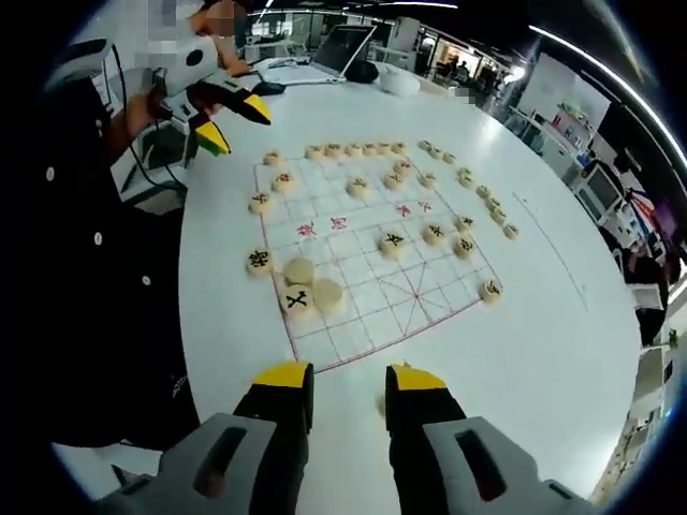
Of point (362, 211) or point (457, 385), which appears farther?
point (362, 211)

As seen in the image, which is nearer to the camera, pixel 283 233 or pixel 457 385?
pixel 457 385

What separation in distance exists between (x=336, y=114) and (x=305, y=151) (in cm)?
18.8

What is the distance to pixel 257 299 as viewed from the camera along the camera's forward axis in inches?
7.35

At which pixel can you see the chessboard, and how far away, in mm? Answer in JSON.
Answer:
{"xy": [365, 274], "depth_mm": 217}

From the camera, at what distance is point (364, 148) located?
12.94 inches

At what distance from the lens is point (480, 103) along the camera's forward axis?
3344mm

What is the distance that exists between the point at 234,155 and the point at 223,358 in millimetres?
297

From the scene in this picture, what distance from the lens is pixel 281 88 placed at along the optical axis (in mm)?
475

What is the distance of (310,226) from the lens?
0.239 meters

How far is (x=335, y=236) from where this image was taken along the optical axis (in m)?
0.237

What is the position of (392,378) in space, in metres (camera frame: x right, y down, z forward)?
(0.020, 0.056, 0.095)

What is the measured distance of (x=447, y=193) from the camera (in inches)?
12.33

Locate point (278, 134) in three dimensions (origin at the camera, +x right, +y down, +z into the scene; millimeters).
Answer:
(-126, -221, 344)

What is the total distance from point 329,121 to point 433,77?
216.44 inches

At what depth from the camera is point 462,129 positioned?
1.721 ft

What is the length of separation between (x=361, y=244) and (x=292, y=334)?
0.115 meters

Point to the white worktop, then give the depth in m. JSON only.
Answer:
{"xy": [537, 322], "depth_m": 0.213}

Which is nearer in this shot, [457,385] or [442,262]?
[457,385]
